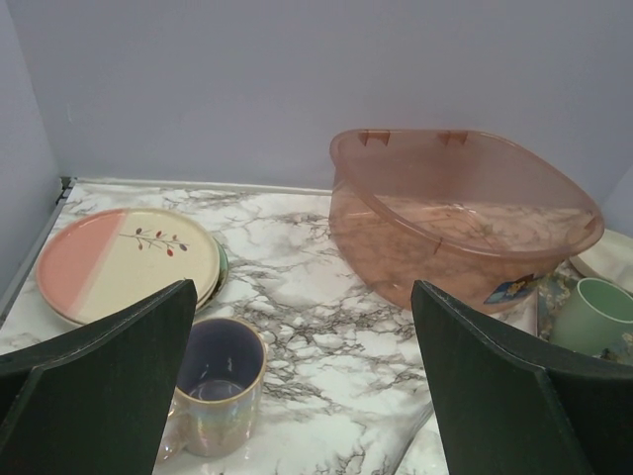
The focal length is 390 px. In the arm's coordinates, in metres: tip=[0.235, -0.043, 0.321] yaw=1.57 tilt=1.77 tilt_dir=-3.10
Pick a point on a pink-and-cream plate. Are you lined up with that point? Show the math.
Pink-and-cream plate: at (124, 262)
Going straight down, the gripper lands: below the picture
Offset right in the picture ~ -0.202 m
Offset up in the picture ~ 0.264 m
Picture right, in the arm's axes = (cos(yaw), sin(yaw)) = (cos(1.57), sin(1.57)) = (0.001, 1.000)
Picture up, in the arm's axes = (-sin(yaw), cos(yaw)) = (-1.000, 0.001)
Move = offset right * picture right + offset up * picture up = -0.202 * (0.001, 1.000) + 0.264 * (-1.000, 0.001) = (-0.264, -0.202) m
Target = tip + move = (0.235, -0.043) + (-0.264, -0.202) = (-0.029, -0.245) m
Distance to move = sqrt((-0.264)**2 + (-0.202)**2) = 0.332 m
Lined up (within 0.02 m)? 0.332 >= 0.02, so no
